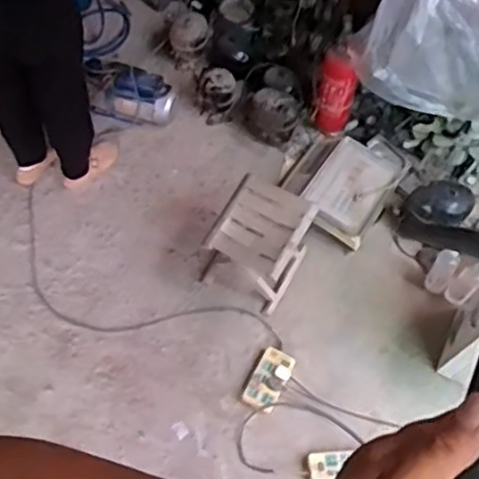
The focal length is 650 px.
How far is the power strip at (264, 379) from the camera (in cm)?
191.0
